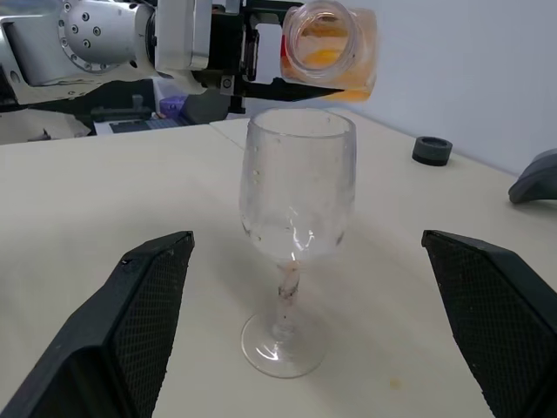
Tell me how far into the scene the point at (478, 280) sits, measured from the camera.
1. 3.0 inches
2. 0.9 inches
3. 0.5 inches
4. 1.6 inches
1

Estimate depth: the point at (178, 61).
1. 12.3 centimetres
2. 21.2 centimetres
2

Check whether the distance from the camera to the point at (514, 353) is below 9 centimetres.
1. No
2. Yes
2

